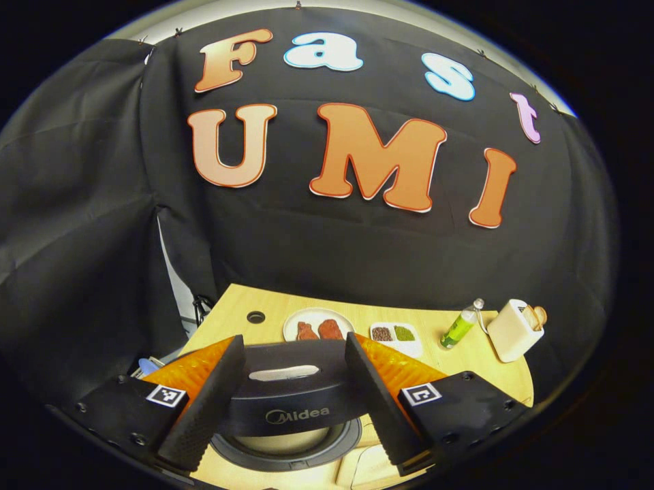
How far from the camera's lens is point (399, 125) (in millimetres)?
496

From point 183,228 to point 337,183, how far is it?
0.663m

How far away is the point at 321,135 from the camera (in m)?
0.528

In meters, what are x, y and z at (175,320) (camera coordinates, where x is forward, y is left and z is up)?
(0.899, 0.800, -0.470)

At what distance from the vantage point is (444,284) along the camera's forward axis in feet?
2.379

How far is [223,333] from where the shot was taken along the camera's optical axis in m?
0.501

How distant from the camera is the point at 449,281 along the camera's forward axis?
71.8 cm

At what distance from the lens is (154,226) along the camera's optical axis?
2.212ft

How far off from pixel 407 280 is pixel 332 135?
1.891 feet

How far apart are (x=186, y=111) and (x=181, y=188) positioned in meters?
0.345

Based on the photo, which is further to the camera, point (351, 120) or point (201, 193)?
point (201, 193)

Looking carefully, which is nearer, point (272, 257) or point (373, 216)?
point (373, 216)

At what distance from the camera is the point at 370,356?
4.50 inches

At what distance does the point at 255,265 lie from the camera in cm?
76.8

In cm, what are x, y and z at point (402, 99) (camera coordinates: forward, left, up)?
(45.7, -23.8, 45.8)

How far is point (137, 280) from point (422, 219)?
1065 mm

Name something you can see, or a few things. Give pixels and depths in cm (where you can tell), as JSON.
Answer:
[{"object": "green bottle", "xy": [457, 328], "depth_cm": 50.7}, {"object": "dark rice cooker", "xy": [290, 401]}, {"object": "light wooden table", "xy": [467, 361]}, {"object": "inner pot", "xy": [286, 443]}, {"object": "white chopstick holder", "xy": [514, 330]}]
